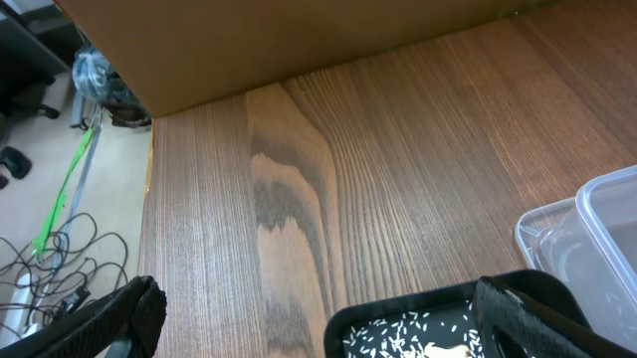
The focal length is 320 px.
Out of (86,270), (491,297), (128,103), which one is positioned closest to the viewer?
(491,297)

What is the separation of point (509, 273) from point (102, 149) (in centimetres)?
182.5

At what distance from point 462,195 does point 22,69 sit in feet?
8.25

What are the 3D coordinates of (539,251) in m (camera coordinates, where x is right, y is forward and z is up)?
(0.195, 0.284, -0.063)

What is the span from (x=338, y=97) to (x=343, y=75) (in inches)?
1.61

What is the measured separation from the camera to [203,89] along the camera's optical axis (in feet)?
1.45

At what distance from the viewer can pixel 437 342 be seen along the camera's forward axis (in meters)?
0.27

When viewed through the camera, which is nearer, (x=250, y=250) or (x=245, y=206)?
(x=250, y=250)

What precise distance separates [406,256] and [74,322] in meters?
0.28

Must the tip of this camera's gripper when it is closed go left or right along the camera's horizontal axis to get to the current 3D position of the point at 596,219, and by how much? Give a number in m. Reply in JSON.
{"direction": "right", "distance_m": 0.171}

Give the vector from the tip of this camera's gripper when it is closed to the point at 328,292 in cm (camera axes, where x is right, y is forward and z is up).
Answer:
(1.0, 21.1, -7.4)

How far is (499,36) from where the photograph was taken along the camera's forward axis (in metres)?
0.42

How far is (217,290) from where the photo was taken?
0.33 metres

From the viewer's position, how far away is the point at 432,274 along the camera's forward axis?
296 millimetres

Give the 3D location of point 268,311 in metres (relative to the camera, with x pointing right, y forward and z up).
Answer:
(-0.049, 0.310, -0.127)

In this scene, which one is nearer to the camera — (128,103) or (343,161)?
(343,161)

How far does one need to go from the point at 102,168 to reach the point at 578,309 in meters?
1.78

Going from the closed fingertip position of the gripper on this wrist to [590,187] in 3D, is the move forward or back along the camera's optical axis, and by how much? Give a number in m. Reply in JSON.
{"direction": "forward", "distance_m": 0.109}

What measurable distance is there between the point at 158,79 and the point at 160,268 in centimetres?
23.9

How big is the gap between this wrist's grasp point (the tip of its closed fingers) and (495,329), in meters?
0.05

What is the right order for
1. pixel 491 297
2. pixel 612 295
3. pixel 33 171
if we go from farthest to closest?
pixel 33 171
pixel 612 295
pixel 491 297

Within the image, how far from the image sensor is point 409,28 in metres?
0.42

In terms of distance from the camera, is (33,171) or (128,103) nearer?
(128,103)

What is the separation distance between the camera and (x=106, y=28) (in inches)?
13.87

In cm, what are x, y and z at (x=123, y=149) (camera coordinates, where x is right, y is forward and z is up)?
(-94.5, 154.9, 14.5)

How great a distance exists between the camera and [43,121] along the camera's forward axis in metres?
1.80

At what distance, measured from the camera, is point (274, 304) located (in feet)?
1.02
